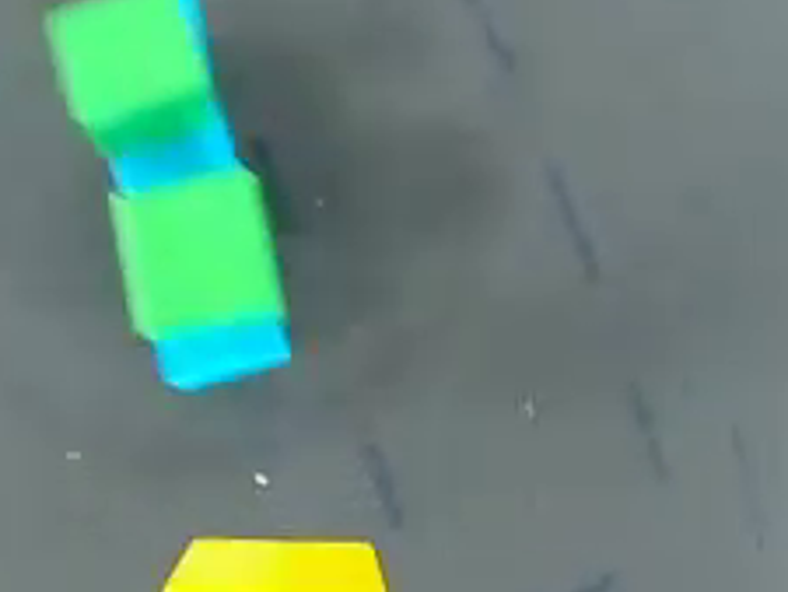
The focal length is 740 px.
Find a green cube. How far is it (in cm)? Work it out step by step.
Pixel: (194, 243)
Edges: (125, 271), (272, 241)
Size in the image = sqrt((272 - 125)^2 + (271 - 241)^2) = 150 px
Real size: about 3.1 cm
Depth = focal length * real size / size in the image = 740 * 3.1 / 150 = 15.3 cm
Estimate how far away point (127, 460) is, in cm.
20.6
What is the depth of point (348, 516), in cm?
20.7
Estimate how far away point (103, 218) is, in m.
0.21
